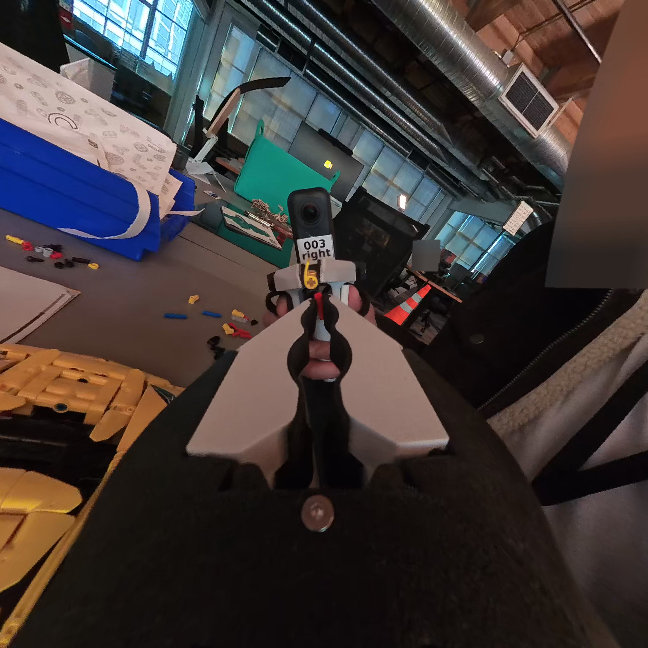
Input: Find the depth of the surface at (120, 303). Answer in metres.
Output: 0.300 metres from the camera.
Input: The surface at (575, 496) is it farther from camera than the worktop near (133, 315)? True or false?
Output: false
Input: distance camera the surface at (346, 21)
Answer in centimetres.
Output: 401.3 centimetres from the camera.
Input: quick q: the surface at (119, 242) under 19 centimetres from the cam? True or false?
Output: false
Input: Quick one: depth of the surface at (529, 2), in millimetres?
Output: Close to 2765 millimetres.
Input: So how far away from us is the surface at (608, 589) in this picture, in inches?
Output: 7.4 inches.
